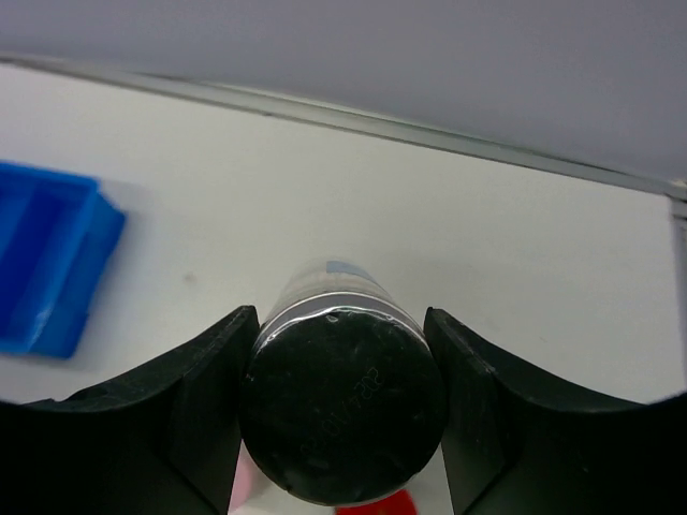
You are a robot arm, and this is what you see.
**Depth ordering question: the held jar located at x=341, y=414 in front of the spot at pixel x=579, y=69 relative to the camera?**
Yes.

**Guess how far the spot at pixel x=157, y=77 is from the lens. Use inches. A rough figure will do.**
Roughly 25 inches from the viewpoint.

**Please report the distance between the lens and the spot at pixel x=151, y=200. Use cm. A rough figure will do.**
Roughly 56 centimeters.

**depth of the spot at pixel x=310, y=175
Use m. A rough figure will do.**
I'd say 0.58 meters.

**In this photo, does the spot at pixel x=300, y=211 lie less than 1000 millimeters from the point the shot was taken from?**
Yes.

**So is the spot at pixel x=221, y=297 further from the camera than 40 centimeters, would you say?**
Yes.

